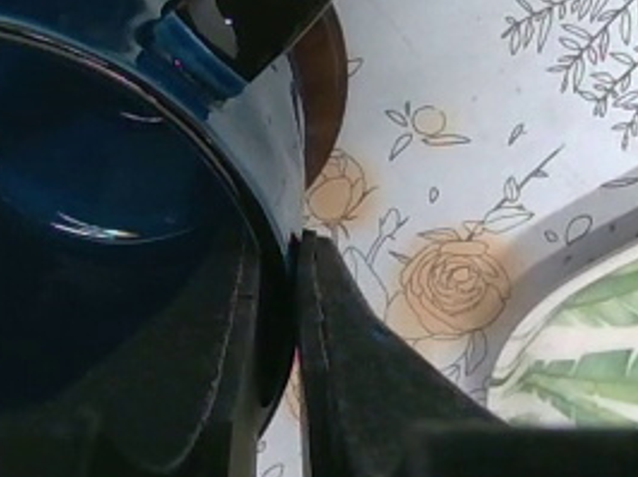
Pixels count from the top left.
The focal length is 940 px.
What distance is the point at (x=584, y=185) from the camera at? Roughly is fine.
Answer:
0.22 m
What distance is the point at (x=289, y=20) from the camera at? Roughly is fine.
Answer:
0.12 m
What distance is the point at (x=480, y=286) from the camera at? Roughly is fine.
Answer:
0.24 m
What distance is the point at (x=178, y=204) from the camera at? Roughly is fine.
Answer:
0.20 m
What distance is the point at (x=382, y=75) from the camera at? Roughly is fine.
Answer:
0.22 m
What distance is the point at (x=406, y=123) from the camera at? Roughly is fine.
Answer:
0.22 m
